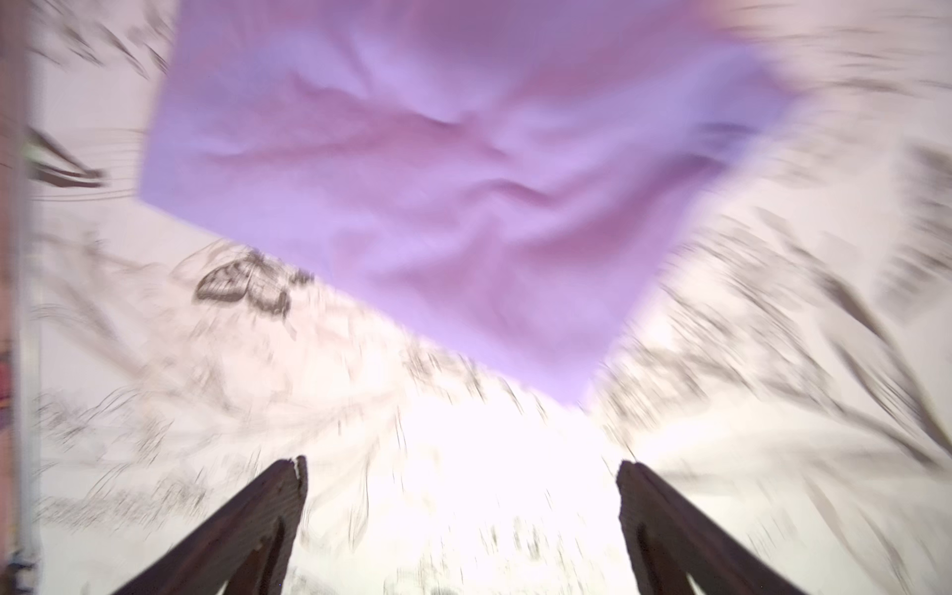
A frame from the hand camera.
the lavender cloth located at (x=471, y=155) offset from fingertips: Right: 0.5 centimeters / up: 6.8 centimeters / forward: 12.5 centimeters
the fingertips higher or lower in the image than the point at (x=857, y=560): Higher
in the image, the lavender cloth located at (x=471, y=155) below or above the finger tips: Above
